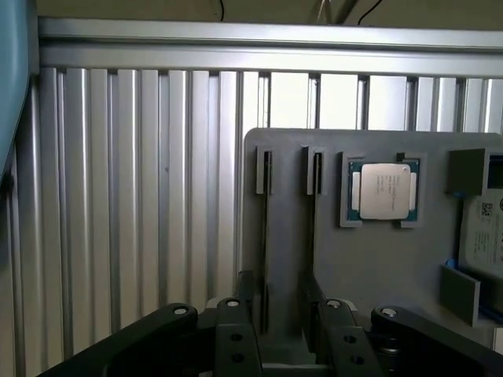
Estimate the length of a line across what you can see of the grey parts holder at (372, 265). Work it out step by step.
Physical size ≈ 17.2 cm
Edge pixels: (243, 234), (456, 238)
Size in the image = √((456 - 243)² + (238 - 234)²) = 213 px
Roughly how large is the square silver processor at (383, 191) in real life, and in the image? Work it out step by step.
Physical size ≈ 4.3 cm
Edge pixels: (353, 191), (410, 191)
Size in the image = 410 - 353 = 57 px
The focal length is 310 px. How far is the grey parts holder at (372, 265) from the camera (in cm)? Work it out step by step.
Distance from the camera = focal length · physical size / size in the image = 310 · 17.2 / 213 = 25.0 cm
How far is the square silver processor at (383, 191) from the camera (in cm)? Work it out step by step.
Distance from the camera = focal length · physical size / size in the image = 310 · 4.3 / 57 = 23.4 cm
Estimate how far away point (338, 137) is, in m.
0.24
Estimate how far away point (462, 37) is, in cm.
24.4
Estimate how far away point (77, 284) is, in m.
0.25
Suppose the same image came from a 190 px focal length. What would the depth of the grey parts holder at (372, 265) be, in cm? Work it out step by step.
Distance from the camera = focal length · physical size / size in the image = 190 · 17.2 / 213 = 15.3 cm
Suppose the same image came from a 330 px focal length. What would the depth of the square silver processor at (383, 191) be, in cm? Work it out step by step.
Distance from the camera = focal length · physical size / size in the image = 330 · 4.3 / 57 = 24.9 cm
